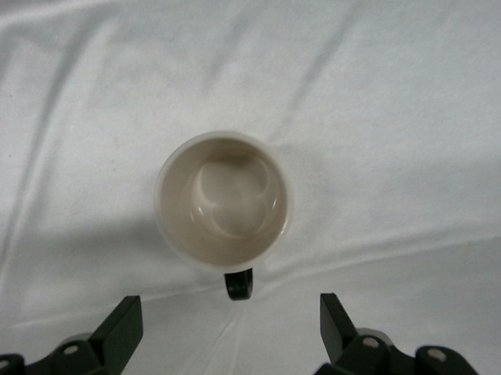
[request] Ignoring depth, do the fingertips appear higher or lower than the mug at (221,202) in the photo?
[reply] lower
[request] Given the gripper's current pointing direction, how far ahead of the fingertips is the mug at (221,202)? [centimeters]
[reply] 11.7 centimeters
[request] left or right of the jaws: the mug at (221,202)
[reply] left
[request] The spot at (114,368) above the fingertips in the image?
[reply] no
